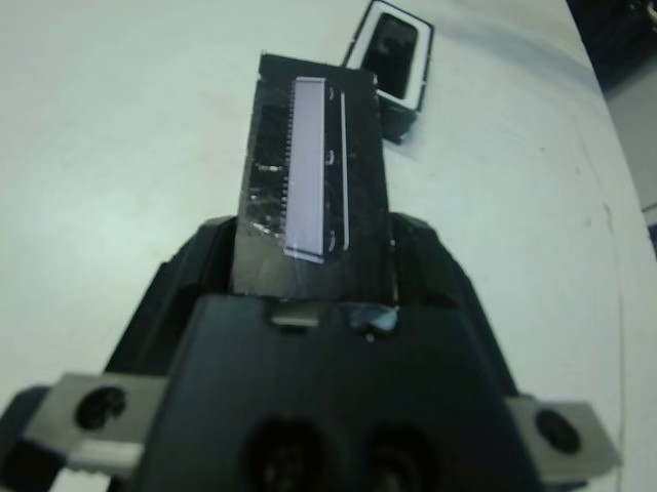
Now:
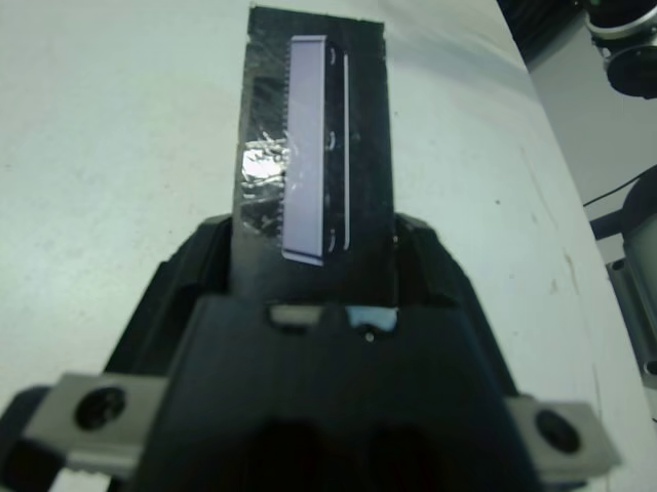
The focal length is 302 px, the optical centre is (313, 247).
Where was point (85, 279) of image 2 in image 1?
[216, 124]
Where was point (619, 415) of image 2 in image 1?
[644, 346]
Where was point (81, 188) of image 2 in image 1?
[217, 75]
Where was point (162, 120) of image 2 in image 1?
[272, 46]
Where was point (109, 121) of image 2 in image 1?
[237, 40]
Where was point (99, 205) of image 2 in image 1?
[227, 87]
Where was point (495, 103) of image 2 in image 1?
[553, 82]
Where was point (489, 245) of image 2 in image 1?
[528, 179]
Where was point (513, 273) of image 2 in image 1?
[549, 205]
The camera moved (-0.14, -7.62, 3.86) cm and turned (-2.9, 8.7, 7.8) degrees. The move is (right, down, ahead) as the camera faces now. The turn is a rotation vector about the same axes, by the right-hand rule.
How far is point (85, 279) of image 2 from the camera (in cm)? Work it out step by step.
In image 1: (216, 124)
Lens distortion: small
Corrected for the turn = (216, 124) rotated by (2.9, -8.7, -7.8) degrees = (141, 116)
Disparity in y = 116 - 279 = -163 px
Pixels from centre = 116 - 247 = -131 px
Depth = (focal length * move down - pixels from centre * move ahead) / disparity = (302 * (-7.62) - (-131) * 3.86) / (-163) = (-2301.24 - (-505.66)) / (-163) = -1795.58 / (-163) = 11.0 cm
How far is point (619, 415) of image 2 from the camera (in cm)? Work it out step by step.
In image 1: (644, 346)
Lens distortion: too large to triangulate
Depth: about 17.3 cm
